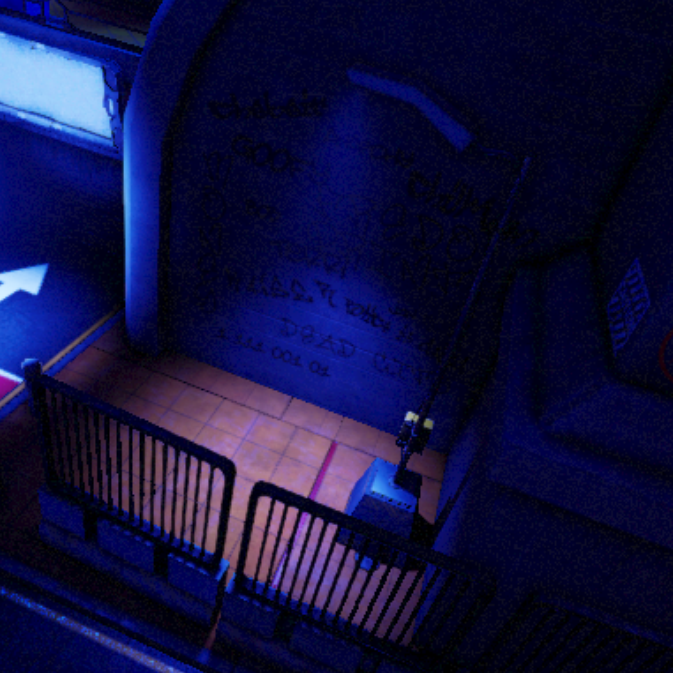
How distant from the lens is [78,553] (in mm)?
7185

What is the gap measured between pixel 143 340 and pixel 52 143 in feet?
17.3

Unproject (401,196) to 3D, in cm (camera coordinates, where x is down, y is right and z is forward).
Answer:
(-194, 89, 777)

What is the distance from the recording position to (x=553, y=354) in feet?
19.0

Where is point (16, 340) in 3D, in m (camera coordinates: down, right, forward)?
(0.05, -5.96, 10.36)

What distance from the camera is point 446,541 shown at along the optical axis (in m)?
7.45

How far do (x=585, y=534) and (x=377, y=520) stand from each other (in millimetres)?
3101

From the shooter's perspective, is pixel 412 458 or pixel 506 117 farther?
pixel 412 458

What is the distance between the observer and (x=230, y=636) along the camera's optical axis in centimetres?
676

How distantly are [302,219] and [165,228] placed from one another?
93.2 inches

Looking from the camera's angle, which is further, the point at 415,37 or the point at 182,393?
the point at 182,393

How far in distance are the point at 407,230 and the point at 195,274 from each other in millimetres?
3790

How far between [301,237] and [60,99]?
5.62 m

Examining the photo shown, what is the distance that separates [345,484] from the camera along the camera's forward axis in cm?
913

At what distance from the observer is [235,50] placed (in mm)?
7330

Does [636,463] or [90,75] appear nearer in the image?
[636,463]

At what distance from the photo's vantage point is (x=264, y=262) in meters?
9.02

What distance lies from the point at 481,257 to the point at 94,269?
8837 millimetres

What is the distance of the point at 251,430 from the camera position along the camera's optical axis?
961 cm

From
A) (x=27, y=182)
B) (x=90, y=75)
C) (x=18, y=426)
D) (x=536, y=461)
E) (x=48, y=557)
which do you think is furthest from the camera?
(x=27, y=182)

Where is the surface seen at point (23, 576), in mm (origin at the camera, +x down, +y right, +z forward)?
(2954, -3873, 6996)

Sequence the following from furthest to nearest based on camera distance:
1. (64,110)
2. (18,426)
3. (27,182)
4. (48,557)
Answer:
(27,182) > (64,110) > (18,426) > (48,557)

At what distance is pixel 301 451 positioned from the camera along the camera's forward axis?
947cm
